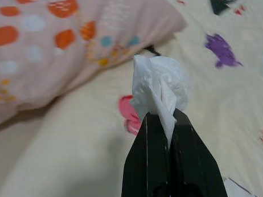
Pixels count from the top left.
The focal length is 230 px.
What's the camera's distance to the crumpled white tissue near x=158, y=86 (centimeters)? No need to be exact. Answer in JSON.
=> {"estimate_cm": 10}
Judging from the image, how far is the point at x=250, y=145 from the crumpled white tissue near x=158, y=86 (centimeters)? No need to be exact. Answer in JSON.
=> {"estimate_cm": 37}
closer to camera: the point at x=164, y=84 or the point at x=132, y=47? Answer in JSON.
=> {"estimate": "point at x=164, y=84"}
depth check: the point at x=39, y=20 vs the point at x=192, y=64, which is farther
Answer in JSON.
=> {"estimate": "point at x=192, y=64"}
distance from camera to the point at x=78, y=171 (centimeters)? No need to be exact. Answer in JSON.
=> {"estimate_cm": 31}
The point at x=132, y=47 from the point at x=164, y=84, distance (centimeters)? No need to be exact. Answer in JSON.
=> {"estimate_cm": 31}
